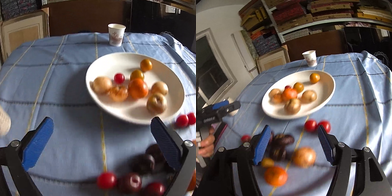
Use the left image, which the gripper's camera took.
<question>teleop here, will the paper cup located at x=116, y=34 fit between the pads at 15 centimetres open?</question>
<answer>yes</answer>
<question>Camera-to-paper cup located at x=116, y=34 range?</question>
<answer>~44.9 centimetres</answer>
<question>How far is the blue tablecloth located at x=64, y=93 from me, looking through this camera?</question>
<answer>~28.9 centimetres</answer>
